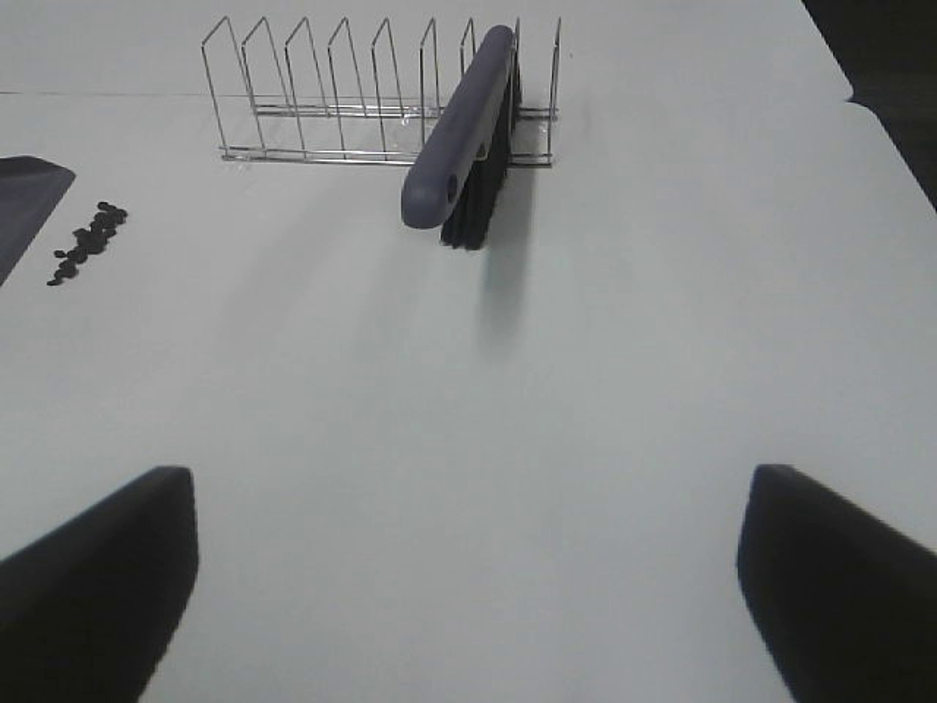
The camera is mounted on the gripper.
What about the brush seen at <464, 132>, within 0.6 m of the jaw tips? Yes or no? Yes
